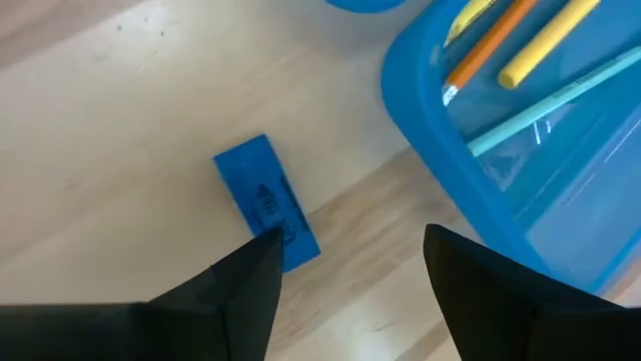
lateral move to align with the small blue eraser seen at (262, 205) (cm; count left as positive): +3.3
forward gap from the jaw tips along the approach axis to the small blue eraser seen at (262, 205) (cm): 1.4
the small blue eraser seen at (262, 205) up/down offset (gripper frame) (cm; positive means up): +0.7
